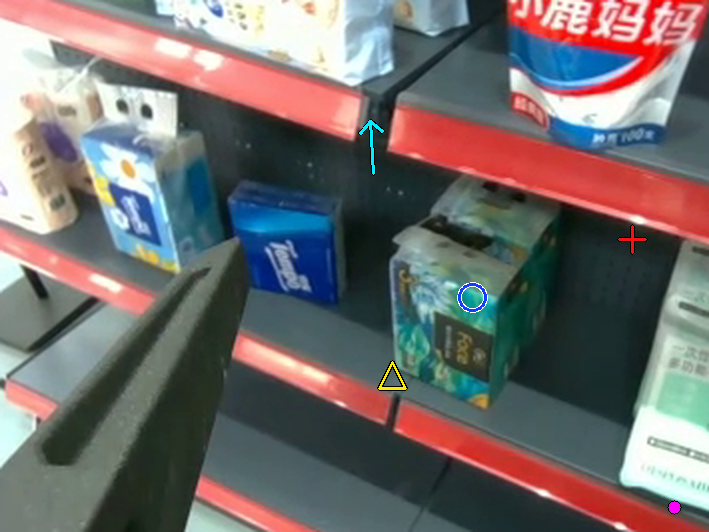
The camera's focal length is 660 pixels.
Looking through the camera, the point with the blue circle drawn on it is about 67.0 cm away.
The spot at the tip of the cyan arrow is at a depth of 55.7 cm.
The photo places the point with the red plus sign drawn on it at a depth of 80.2 cm.
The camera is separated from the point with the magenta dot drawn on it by 64.9 cm.
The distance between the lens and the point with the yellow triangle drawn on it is 81.1 cm.
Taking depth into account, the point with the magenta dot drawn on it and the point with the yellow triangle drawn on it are 35.5 cm apart.
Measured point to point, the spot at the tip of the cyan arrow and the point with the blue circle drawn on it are 21.7 cm apart.
